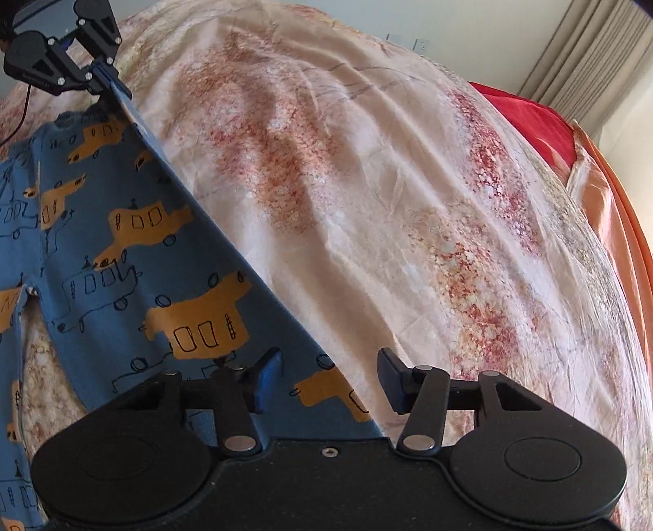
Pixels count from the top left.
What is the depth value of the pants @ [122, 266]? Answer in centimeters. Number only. 18.1
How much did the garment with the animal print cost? The photo doesn't show what the garment cost, so I can't tell.
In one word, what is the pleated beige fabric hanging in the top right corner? Curtain
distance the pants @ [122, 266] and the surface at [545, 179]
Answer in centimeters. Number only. 58.1
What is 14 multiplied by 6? 14 multiplied by 6 is 84.
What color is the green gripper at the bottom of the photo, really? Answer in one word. Black
